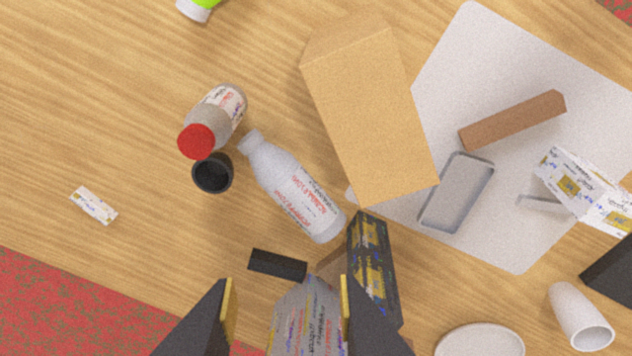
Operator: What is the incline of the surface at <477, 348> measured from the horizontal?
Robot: around 0°
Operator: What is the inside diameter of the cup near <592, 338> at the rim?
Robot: around 44 millimeters
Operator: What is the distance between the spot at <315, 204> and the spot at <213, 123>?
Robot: around 153 millimeters
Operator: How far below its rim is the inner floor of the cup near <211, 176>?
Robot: around 28 millimeters
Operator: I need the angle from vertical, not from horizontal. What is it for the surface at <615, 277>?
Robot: around 90°
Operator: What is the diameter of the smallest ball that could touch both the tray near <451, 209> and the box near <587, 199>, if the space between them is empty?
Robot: around 45 millimeters
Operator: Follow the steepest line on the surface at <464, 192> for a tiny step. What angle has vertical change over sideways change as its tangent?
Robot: around 0°
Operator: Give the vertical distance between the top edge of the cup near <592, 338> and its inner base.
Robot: around 75 millimeters
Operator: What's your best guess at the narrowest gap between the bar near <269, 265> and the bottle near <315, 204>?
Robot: around 64 millimeters
